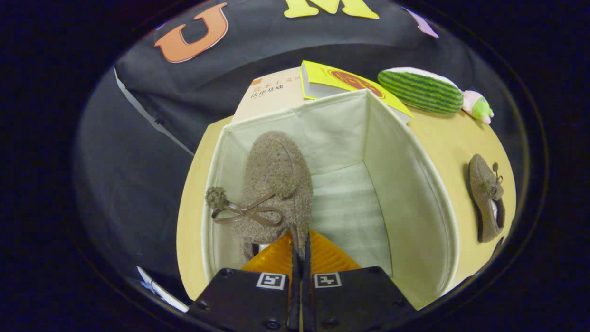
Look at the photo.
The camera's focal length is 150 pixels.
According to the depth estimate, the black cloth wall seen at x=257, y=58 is 387 mm from the camera.
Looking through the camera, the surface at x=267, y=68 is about 426 mm away.
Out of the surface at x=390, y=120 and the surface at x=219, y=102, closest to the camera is the surface at x=390, y=120.
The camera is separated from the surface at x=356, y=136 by 203 mm.
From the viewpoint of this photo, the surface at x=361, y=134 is 200 mm away.
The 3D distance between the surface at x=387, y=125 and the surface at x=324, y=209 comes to 174 mm.
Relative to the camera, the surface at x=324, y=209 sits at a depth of 238 mm.
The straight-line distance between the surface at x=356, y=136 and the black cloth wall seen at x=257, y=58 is 477 mm.
